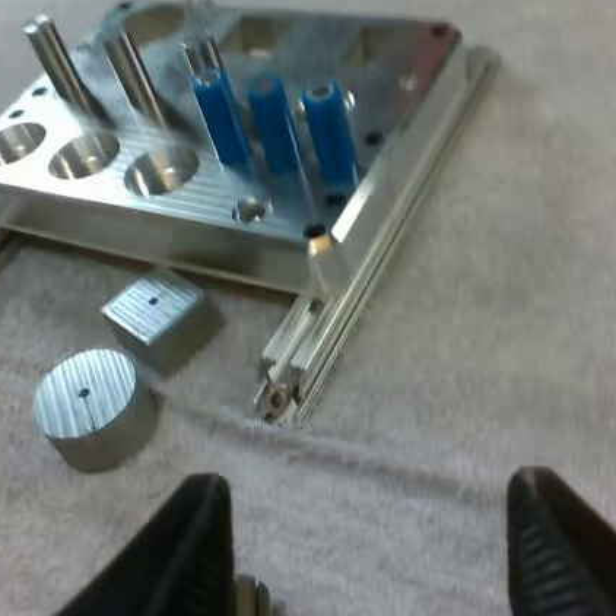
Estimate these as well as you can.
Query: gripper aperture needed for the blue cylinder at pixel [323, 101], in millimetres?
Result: 18 mm
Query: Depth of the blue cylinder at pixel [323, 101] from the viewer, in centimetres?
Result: 39.8 cm
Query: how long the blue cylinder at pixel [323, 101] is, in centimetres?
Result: 5.1 cm
